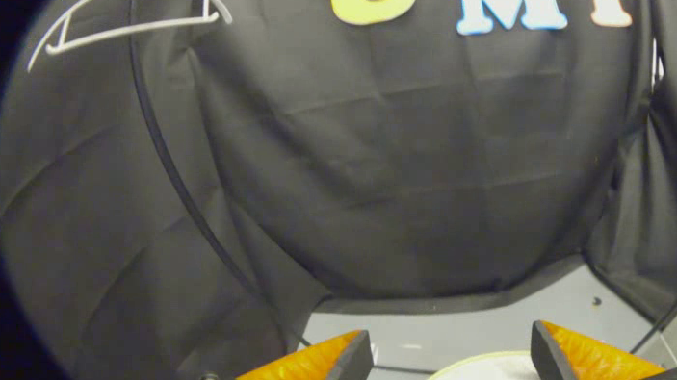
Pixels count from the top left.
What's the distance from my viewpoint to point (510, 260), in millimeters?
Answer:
Roughly 1025 millimeters from the viewpoint.
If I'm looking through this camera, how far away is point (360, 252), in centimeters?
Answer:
Depth: 116.7 centimeters.
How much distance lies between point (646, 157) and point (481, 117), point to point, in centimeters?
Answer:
I'd say 69.0 centimeters.
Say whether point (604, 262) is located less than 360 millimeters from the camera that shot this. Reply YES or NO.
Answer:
NO
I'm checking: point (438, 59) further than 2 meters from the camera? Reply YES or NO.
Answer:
NO
